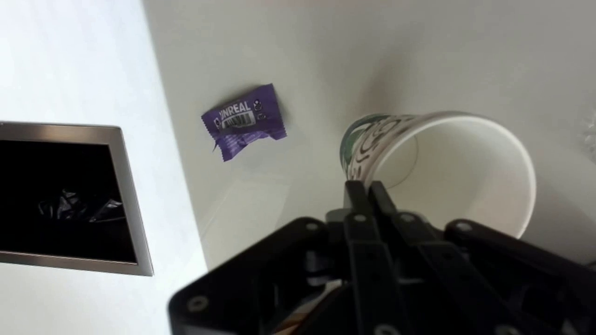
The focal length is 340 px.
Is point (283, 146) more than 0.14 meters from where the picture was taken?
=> yes
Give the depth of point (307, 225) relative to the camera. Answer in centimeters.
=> 11.9 centimeters
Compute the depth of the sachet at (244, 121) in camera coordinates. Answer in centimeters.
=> 30.0 centimeters
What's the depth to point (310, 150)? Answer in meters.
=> 0.319 meters
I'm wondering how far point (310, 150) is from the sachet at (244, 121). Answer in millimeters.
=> 66 millimeters
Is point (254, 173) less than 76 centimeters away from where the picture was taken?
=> yes
